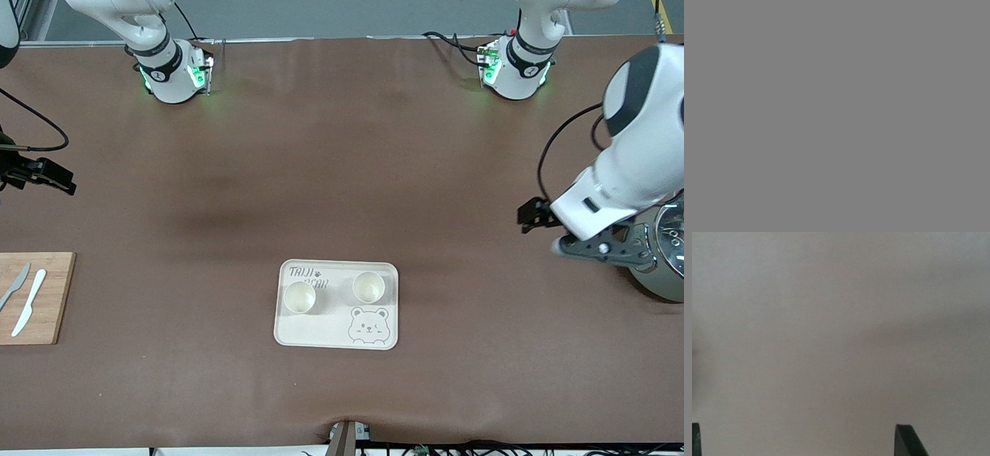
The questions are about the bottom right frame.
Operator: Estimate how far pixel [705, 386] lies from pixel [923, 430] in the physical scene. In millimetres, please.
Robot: ~396 mm
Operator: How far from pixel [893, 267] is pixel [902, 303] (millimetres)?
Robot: ~62 mm
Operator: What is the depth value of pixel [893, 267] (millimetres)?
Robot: ~544 mm
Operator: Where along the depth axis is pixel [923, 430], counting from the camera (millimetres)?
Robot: ~610 mm
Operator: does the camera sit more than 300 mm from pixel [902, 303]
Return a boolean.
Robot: True
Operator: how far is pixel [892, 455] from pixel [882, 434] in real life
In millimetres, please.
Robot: ~45 mm
